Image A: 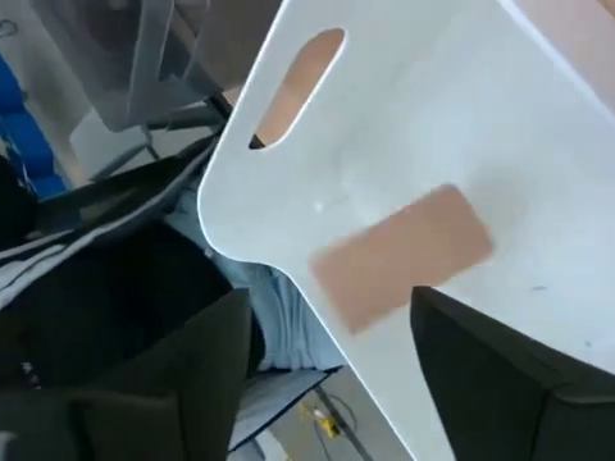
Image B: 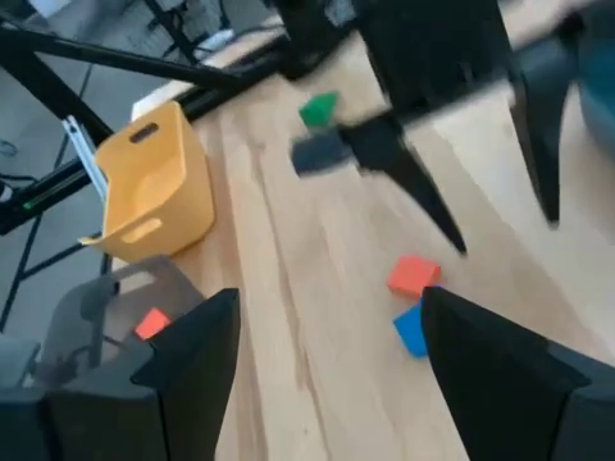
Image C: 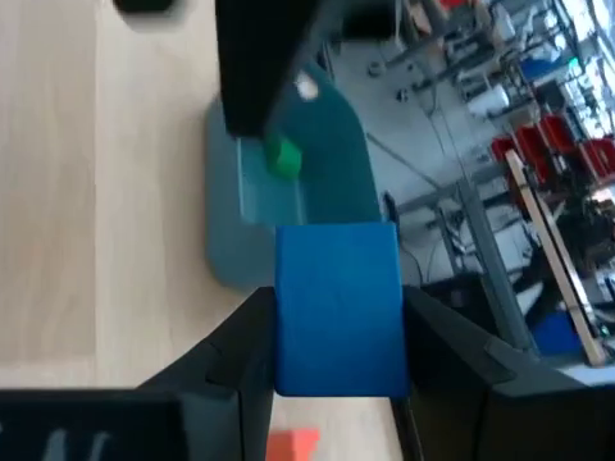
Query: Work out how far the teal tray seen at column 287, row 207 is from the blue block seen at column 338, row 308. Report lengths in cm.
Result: About 31.0 cm.
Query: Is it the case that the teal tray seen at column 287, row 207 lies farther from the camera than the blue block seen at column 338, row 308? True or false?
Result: True.
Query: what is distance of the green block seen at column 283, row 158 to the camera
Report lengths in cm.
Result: I'd estimate 39.4 cm.
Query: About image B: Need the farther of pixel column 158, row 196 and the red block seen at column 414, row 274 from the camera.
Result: My answer is pixel column 158, row 196.
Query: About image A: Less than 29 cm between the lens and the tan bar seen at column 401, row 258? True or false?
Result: True.
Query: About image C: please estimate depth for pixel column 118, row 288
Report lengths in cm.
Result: 23.5 cm or so.
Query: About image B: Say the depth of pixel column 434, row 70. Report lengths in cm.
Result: The camera is 17.5 cm from pixel column 434, row 70.
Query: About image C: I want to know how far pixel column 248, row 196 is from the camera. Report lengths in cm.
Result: 35.9 cm.
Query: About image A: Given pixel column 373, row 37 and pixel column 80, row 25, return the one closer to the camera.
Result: Pixel column 373, row 37 is in front.
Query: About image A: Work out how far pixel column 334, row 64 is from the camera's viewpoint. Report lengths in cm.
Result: 14.2 cm or so.
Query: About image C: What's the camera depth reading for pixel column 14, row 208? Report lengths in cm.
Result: Looks like 20.4 cm.
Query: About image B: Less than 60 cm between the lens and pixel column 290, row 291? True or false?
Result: True.
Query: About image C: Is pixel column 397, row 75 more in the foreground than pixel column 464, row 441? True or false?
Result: False.
